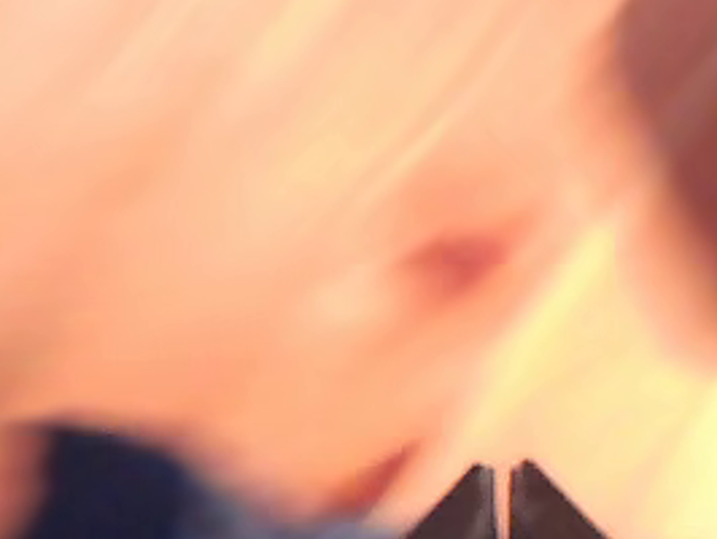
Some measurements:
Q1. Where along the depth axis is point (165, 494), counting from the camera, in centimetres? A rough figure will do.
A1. Around 28 centimetres.

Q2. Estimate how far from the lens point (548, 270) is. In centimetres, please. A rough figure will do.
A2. It's roughly 27 centimetres from the lens.

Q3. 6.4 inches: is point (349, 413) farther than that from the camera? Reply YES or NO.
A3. YES

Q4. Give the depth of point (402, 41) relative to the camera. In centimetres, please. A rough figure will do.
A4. Approximately 31 centimetres.

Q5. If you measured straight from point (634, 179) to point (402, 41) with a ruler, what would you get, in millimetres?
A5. Somewhere around 73 millimetres.

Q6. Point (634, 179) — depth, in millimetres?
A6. Its depth is about 273 millimetres.

